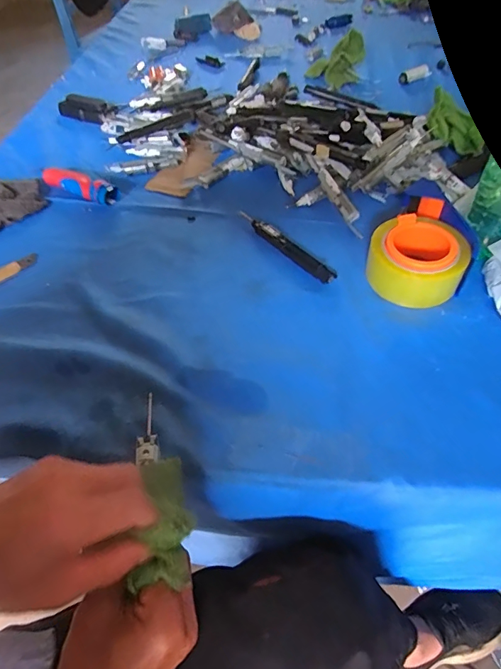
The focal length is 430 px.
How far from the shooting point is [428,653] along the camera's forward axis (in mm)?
600

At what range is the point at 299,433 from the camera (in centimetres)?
38.5

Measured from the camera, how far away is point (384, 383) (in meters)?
0.420

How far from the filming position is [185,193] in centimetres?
62.2

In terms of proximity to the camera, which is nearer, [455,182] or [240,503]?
[240,503]

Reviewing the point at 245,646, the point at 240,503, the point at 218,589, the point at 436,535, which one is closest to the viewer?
the point at 245,646

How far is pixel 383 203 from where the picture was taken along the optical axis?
603 millimetres

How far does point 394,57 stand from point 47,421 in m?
0.956

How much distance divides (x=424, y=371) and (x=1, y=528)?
37.0 centimetres

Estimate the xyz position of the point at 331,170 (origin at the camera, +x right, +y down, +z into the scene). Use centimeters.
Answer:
(11.6, -23.6, 62.2)

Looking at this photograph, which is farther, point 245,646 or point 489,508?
point 489,508

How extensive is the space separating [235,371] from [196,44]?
89.2 cm

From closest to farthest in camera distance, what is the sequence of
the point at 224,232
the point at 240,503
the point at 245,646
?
the point at 245,646, the point at 240,503, the point at 224,232

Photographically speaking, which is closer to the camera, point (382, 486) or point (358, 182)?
point (382, 486)

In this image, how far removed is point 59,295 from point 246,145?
34.2 centimetres

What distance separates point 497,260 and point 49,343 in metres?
0.489

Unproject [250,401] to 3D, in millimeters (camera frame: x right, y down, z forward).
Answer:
(0, 62, 404)

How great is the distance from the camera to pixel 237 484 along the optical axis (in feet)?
1.214

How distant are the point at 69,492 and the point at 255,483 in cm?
16.2

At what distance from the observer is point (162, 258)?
1.784 ft

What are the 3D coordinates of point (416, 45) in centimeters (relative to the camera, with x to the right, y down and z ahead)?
(36.4, -63.0, 94.7)

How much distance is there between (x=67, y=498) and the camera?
0.831 ft

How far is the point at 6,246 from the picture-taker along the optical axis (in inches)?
22.32
